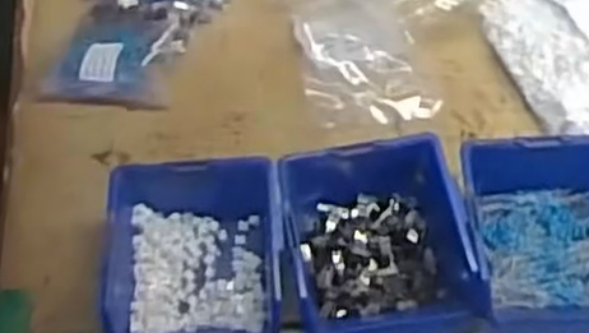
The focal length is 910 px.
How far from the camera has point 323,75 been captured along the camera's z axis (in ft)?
2.416

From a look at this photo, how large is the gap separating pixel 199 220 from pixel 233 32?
0.615 ft

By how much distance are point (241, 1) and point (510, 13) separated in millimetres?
231

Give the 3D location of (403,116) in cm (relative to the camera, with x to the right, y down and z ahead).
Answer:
(8.8, -4.0, 73.3)

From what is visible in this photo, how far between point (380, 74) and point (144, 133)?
19.9 centimetres

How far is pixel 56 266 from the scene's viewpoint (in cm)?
68.4

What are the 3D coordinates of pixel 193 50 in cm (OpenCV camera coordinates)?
(-8.7, -10.0, 77.6)

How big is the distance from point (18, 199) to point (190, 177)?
0.473 feet

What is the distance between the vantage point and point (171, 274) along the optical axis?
2.174ft

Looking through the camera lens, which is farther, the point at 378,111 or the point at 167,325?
the point at 378,111

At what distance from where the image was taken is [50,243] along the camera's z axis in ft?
2.261

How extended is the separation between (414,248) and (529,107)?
16.1 cm

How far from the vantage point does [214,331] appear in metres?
0.629

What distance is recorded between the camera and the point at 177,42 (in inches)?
30.41

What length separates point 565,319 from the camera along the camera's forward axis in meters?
0.624

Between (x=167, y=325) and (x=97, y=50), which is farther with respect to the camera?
(x=97, y=50)

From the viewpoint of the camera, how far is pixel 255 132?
73.1 centimetres

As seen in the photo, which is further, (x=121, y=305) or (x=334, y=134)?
(x=334, y=134)

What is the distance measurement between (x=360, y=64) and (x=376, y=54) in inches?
0.80

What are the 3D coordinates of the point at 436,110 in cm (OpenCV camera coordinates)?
(11.5, -4.5, 73.5)

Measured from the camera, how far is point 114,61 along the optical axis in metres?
0.744
